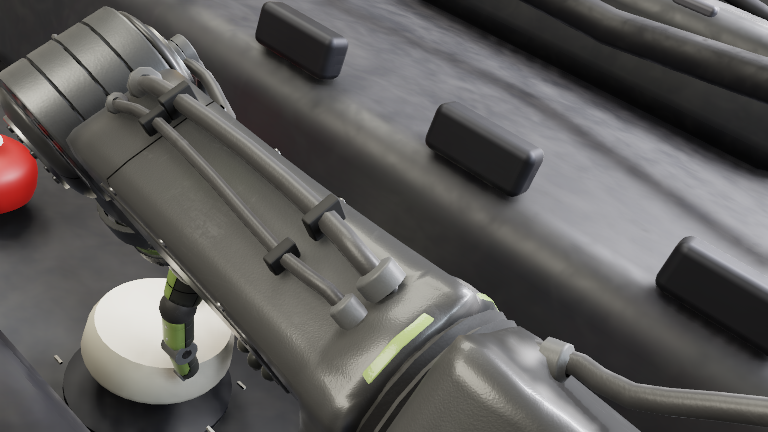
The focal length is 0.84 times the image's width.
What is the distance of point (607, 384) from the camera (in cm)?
14.9

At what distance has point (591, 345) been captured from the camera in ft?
1.499

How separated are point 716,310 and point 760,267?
165 millimetres

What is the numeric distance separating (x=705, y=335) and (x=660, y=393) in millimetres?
328

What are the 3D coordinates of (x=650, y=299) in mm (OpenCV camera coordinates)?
(182, 57, 444)

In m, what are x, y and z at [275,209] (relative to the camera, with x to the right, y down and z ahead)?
(-0.033, -0.002, 0.195)

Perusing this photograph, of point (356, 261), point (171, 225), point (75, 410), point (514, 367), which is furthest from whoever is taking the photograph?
point (75, 410)

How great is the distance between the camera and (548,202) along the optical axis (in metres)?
0.509

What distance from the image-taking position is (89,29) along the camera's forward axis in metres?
0.261

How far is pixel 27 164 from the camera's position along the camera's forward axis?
59.6 cm

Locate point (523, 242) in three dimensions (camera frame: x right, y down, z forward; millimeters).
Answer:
(102, 19, 477)

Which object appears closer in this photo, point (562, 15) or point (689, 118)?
point (562, 15)

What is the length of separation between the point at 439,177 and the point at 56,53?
311 millimetres

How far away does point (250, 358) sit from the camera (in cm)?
46.0

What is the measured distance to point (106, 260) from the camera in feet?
2.013

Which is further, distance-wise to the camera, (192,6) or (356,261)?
(192,6)

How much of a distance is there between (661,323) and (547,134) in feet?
0.913

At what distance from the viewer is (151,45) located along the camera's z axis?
26.1 cm

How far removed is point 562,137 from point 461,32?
0.351 m

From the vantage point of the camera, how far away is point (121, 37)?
258 mm

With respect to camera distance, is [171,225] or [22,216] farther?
[22,216]

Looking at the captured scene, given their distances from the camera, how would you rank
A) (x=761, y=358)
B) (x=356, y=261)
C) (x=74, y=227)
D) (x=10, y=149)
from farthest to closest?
(x=74, y=227)
(x=10, y=149)
(x=761, y=358)
(x=356, y=261)

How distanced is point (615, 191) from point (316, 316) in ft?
1.561
